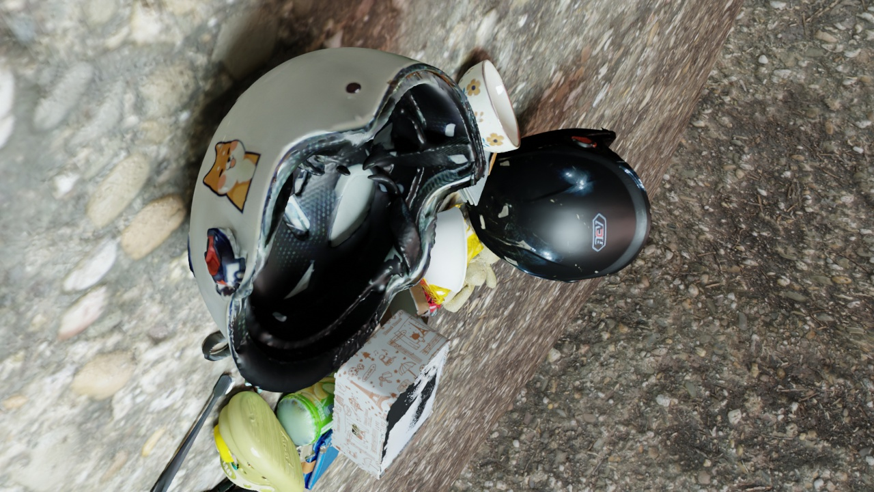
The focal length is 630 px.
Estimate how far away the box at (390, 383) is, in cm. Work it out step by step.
Edges: (434, 329), (338, 450)
Physical size ≈ 20.0 cm
Size in pixels = √((434 − 338)² + (450 − 329)²) = 154 px
Depth = focal length × physical size ÷ size in pixels = 630 × 20.0 ÷ 154 = 81.8 cm
